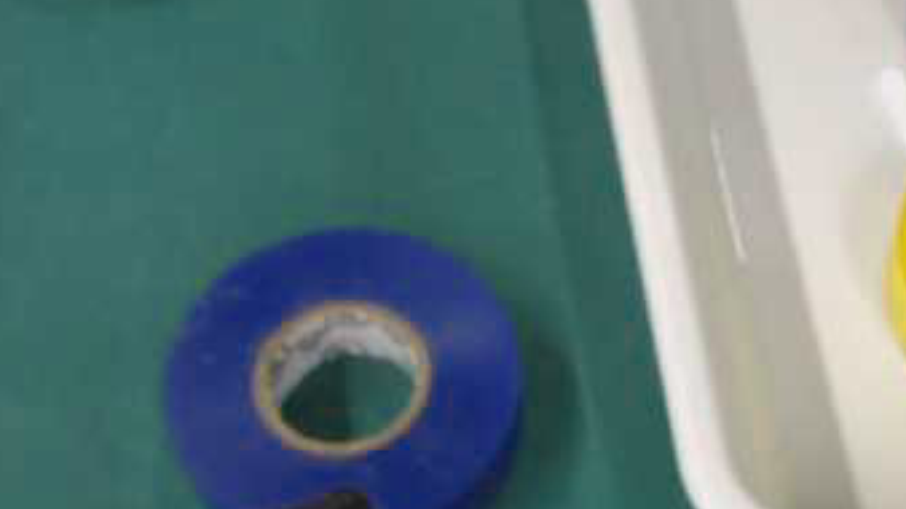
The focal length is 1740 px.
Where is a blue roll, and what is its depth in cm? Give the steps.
Location: (355, 290)
Edges: (177, 338), (515, 433)
Span in pixels = √((515 - 177)² + (433 - 338)²) = 351 px
True span ≈ 7.4 cm
Distance = focal length × true span / span in pixels = 1740 × 7.4 / 351 = 36.7 cm
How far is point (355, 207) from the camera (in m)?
0.405
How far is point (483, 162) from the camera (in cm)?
41.2
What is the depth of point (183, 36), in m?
0.424
